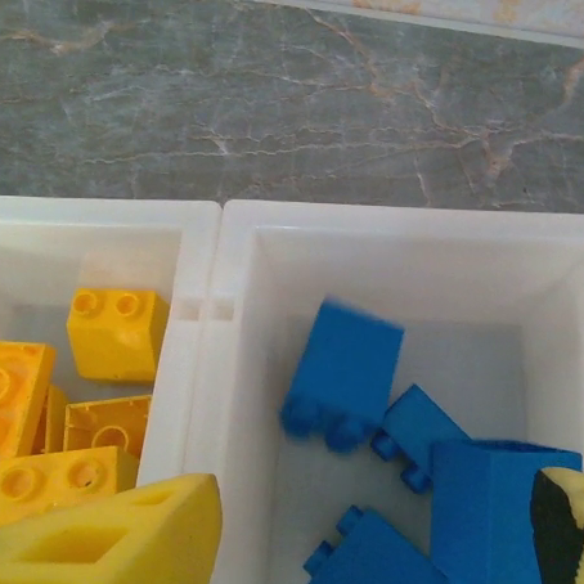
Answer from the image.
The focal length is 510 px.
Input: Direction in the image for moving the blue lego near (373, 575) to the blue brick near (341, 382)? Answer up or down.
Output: Up
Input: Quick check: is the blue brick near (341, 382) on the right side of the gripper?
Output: No
